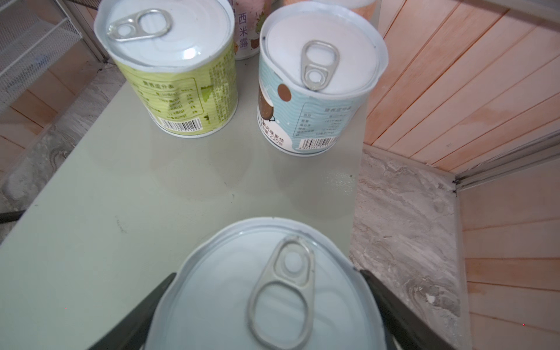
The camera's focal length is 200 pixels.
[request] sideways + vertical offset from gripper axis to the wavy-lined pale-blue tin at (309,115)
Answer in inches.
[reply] The gripper should go 1.1 in right and 2.5 in up.
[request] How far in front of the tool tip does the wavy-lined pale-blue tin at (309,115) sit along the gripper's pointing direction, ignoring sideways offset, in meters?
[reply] It's 0.055 m.
